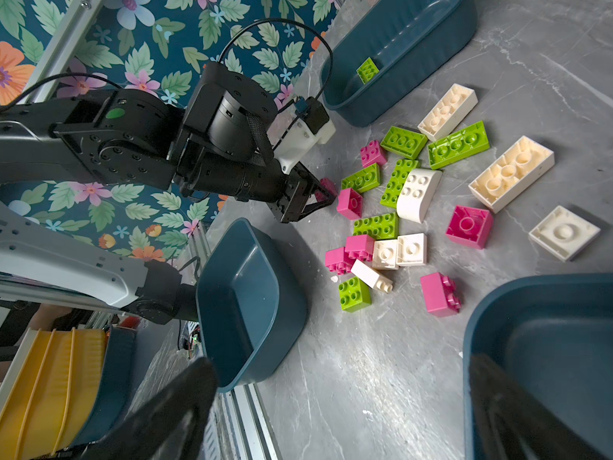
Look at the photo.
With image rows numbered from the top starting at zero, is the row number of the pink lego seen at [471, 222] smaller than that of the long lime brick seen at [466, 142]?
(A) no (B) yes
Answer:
A
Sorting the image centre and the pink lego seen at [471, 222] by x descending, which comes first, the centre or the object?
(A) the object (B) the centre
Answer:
A
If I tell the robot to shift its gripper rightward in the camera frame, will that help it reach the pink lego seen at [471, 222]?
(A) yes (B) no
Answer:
A
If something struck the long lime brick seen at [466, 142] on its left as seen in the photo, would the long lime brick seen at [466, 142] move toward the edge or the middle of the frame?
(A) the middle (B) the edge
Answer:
B
